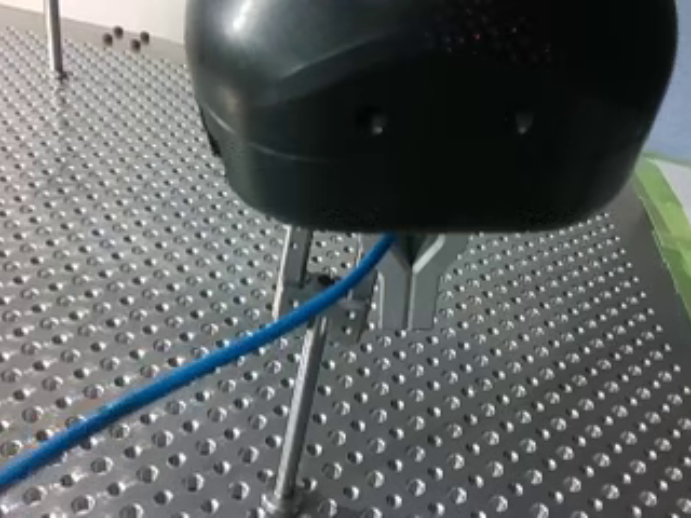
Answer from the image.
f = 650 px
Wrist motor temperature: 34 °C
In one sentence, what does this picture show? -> It shows a rounded black object with a blue cable above a perforated metal surface that has metal rods mounted on it.
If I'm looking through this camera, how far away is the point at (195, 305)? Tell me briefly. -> 0.385 m.
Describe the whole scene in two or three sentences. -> A metal surface covered in a regular grid of holes fills most of the view, with metal rods standing on it. A large, rounded black object takes up the top of the picture, and a blue cable runs from beneath it to the left edge. A few small dark round items lie near the top left, and there is some green at the right edge.
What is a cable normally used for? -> Carrying power or signals
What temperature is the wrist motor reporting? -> 34 °C
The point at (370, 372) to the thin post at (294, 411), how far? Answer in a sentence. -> The distance is about 0.116 m.
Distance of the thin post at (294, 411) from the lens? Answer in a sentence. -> The camera is 0.254 m from the thin post at (294, 411).
